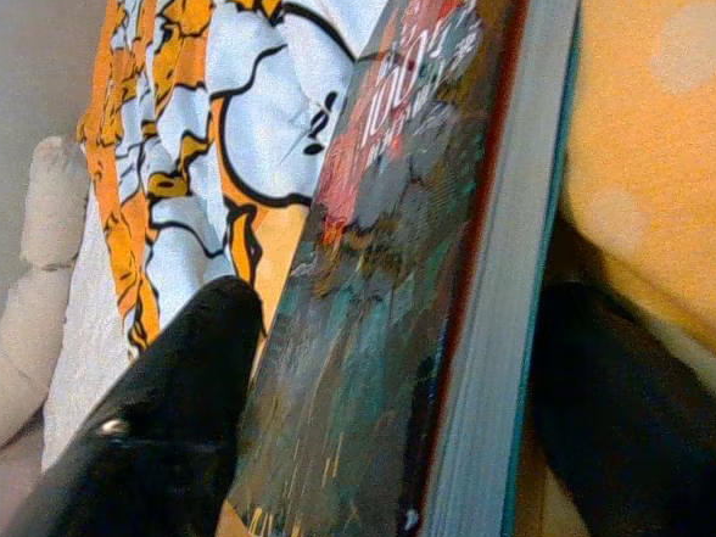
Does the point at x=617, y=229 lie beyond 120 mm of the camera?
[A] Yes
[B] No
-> [B] No
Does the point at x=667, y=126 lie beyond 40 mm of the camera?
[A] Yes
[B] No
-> [A] Yes
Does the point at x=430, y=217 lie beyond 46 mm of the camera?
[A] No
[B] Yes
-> [B] Yes
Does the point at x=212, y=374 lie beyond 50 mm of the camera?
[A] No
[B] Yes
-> [B] Yes
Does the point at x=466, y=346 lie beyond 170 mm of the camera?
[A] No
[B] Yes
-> [A] No
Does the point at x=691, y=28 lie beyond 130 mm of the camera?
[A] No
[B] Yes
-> [A] No
